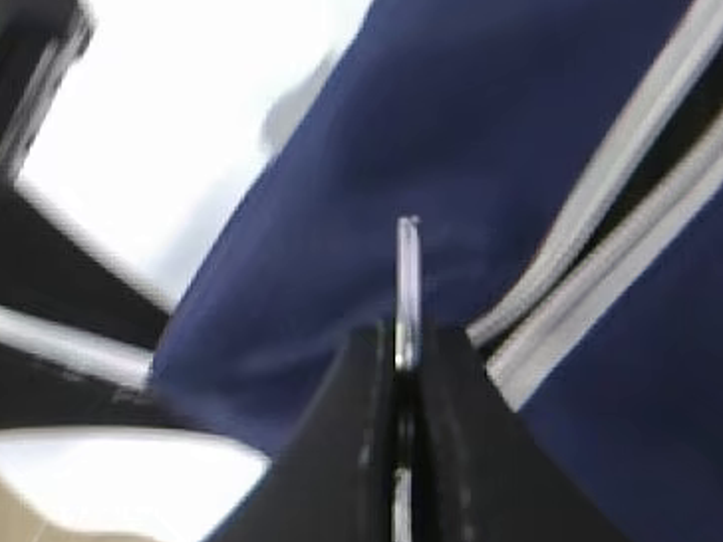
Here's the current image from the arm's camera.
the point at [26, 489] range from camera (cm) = 44.3
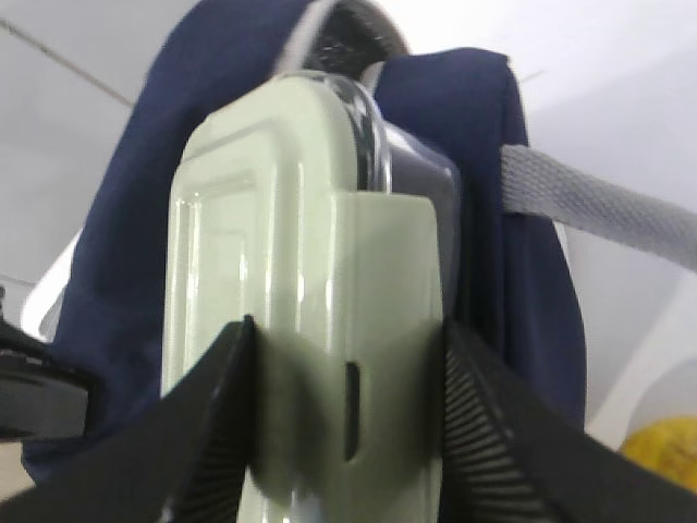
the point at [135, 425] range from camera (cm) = 7.8
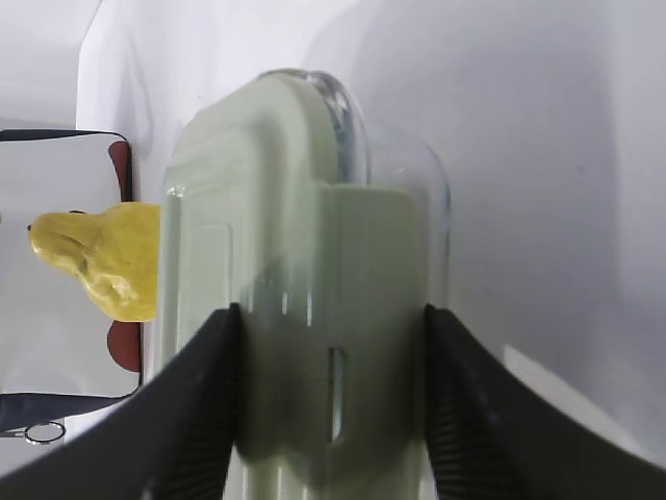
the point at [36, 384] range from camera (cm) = 37.2
